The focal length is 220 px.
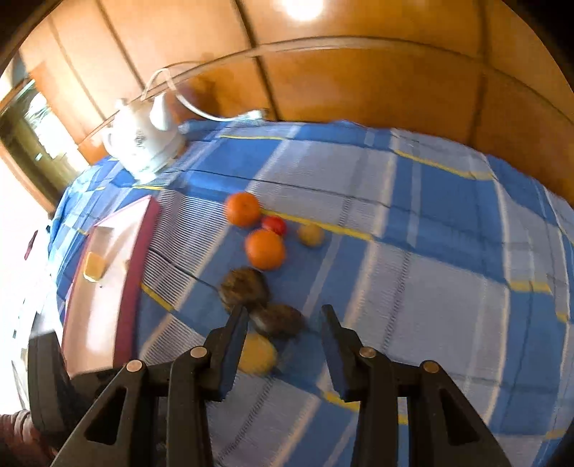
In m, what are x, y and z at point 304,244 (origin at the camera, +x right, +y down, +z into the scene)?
(0.018, 0.011, 0.230)

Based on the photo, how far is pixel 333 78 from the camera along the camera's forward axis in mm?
303

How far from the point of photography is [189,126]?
19.79 inches

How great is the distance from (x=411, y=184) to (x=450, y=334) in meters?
0.18

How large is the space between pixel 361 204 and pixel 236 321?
19.6 centimetres

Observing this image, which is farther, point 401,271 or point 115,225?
point 115,225

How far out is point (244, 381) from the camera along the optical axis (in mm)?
159

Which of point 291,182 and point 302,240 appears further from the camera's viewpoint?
point 291,182

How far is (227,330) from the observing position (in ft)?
0.29

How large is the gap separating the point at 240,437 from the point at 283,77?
0.51m

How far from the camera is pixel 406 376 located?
2.45 inches

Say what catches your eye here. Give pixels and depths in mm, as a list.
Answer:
- pink tray [107,288]: 252 mm
- dark fruit [278,320]: 154 mm

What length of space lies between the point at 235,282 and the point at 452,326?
207mm

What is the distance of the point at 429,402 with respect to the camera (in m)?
0.04

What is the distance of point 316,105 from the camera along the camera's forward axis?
0.36m

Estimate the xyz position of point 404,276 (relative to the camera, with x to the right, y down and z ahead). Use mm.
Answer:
(111, 39, 184)

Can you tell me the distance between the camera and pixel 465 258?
0.17 m
